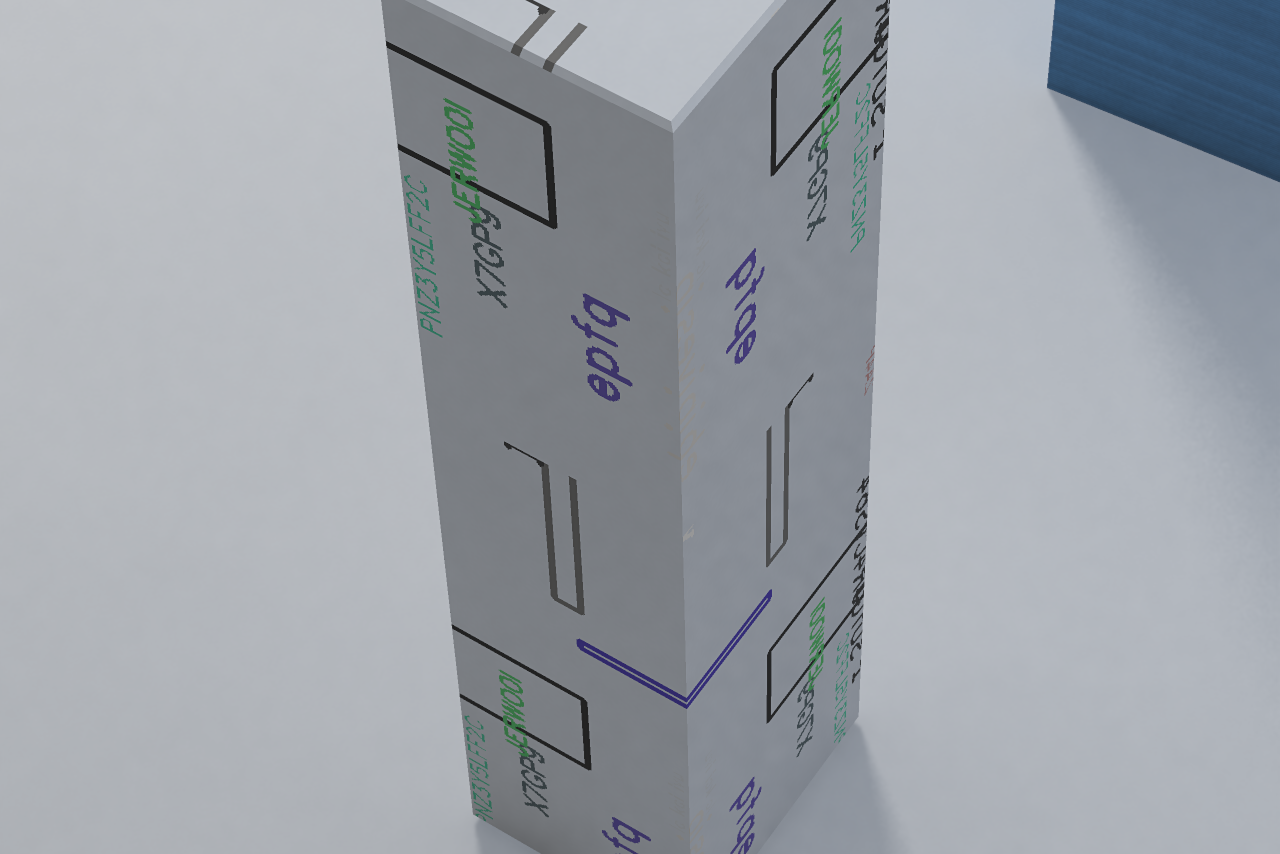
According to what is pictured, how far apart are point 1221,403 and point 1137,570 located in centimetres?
3.8

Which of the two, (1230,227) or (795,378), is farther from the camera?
(1230,227)

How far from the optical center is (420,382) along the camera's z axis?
66.5 cm

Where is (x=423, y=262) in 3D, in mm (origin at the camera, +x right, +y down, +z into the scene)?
(-28, -21, 499)

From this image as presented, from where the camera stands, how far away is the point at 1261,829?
61.1cm

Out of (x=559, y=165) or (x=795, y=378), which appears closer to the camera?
(x=559, y=165)

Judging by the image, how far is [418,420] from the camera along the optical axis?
66.1cm

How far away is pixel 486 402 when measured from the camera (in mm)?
516

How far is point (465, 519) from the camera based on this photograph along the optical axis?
543 mm

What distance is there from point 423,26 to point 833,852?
0.197 m

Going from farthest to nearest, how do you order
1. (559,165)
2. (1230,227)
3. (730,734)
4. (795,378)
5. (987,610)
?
(1230,227)
(987,610)
(730,734)
(795,378)
(559,165)

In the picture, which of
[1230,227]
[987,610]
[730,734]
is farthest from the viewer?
[1230,227]

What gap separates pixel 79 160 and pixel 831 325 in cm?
21.6

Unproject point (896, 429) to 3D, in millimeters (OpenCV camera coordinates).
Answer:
(43, 0, 657)

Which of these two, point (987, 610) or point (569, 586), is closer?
point (569, 586)

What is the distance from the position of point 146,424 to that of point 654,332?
203 mm

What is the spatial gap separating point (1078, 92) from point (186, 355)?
16.6 centimetres

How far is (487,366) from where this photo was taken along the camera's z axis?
0.509 m

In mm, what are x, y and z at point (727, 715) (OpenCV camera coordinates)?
(13, 42, 563)

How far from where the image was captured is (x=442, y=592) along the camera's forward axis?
0.640 m

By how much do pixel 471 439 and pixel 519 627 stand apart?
0.139ft

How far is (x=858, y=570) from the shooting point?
587 mm

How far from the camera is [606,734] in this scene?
566 mm
